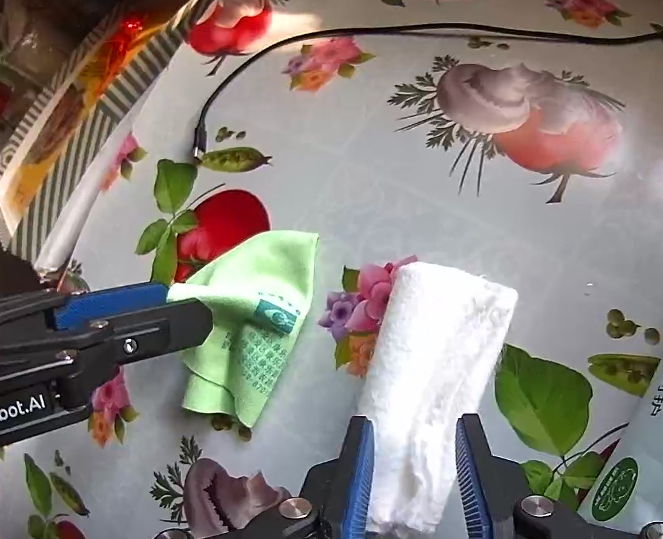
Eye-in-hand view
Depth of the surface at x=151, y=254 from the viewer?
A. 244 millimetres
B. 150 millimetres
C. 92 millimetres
A.
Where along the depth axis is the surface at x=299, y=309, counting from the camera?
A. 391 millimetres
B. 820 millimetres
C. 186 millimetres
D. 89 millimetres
C.
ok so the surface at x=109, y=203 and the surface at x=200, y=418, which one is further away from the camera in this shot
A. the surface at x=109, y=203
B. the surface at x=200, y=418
A.
